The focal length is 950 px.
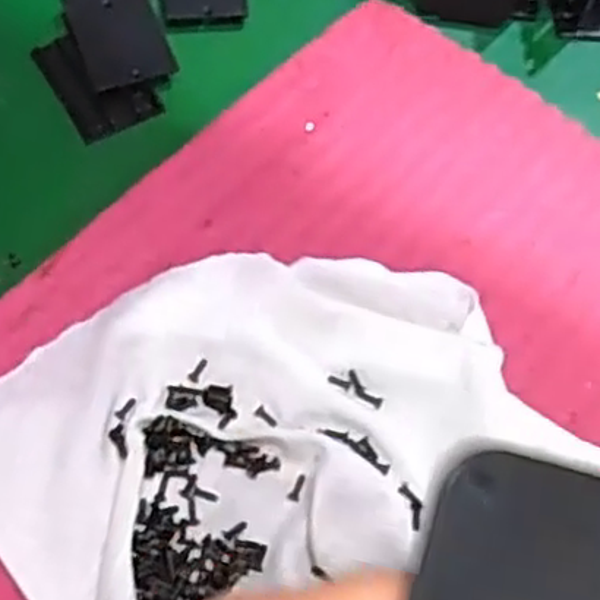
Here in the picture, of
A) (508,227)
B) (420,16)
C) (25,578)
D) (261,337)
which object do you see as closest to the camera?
(25,578)

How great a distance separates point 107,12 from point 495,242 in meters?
0.184

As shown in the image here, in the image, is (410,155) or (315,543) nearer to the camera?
(315,543)

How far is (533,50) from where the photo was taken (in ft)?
1.348

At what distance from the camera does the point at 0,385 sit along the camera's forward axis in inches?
12.24

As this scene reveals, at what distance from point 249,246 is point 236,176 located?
31mm

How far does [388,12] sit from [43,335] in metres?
0.203

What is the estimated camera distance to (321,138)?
0.371 metres

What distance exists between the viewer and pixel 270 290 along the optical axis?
0.327 meters

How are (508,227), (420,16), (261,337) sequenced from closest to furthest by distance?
(261,337)
(508,227)
(420,16)

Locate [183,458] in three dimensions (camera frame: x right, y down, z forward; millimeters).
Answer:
(-37, 50, 305)

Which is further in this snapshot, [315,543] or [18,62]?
[18,62]

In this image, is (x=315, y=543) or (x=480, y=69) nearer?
(x=315, y=543)

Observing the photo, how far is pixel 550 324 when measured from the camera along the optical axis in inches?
13.47

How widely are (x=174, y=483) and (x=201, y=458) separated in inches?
0.45

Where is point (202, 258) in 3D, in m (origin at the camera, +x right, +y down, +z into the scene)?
(-0.034, -0.015, 0.334)

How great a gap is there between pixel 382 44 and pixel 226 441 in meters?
0.185

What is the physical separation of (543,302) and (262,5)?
176mm

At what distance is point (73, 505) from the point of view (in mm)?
294

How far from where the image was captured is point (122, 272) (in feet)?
1.096

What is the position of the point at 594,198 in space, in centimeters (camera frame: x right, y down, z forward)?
(11.2, -3.9, 37.3)

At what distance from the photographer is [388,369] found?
0.322m

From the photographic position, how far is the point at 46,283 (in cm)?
33.1
